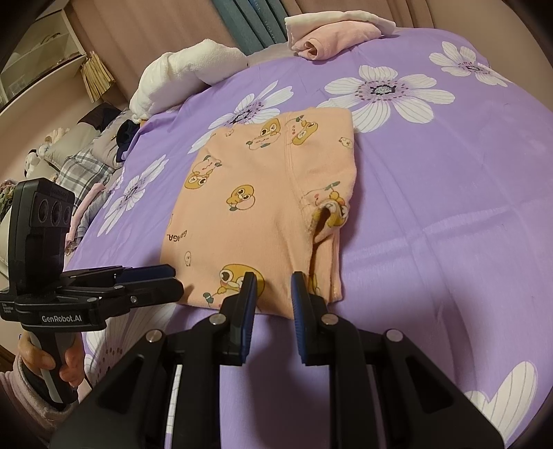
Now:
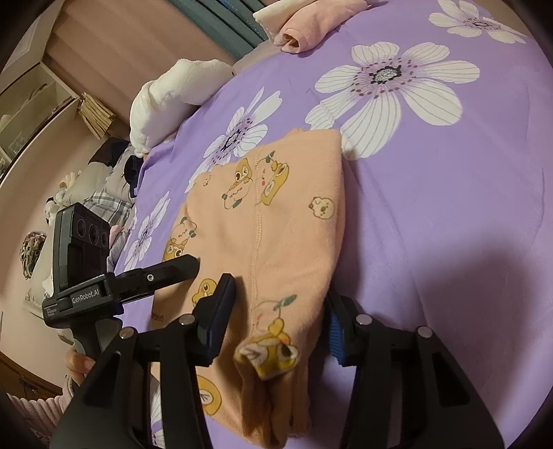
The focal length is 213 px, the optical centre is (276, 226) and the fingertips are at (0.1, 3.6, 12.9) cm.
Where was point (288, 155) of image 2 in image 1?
[315, 118]
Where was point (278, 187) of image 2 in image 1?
[309, 134]
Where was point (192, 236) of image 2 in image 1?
[218, 166]
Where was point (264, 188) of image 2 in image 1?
[296, 134]
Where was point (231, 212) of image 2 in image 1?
[259, 151]
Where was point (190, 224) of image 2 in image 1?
[215, 160]
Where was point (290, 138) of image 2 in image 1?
[315, 108]
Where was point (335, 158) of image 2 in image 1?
[350, 124]
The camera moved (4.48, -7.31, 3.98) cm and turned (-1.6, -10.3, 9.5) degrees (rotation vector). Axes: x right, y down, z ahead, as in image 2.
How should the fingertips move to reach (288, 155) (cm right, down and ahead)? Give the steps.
Match in image 1: (315, 118)
Lens distortion: too large to triangulate
Depth: about 13.9 cm
Right of the camera: about 0.8 cm
Down from the camera: about -4.8 cm
Offset = (right, down, depth) - fingertips = (0.8, -4.8, 13.9) - (0.1, 3.6, 12.9) = (0.7, -8.4, 1.0) cm
Would the fingertips close on that exact spot? no
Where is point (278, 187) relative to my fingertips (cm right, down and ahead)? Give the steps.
Match in image 1: (309, 134)
Lens distortion: too large to triangulate
Depth: about 13.1 cm
Right of the camera = (x - centre x) * depth / focal length = (278 - 276) * 13.1 / 213 = 0.1 cm
Down from the camera = (y - centre y) * depth / focal length = (187 - 226) * 13.1 / 213 = -2.4 cm
Offset = (right, down, depth) - fingertips = (0.1, -2.4, 13.1) - (0.1, 3.6, 12.9) = (0.0, -6.0, 0.2) cm
Would the fingertips close on that exact spot? no
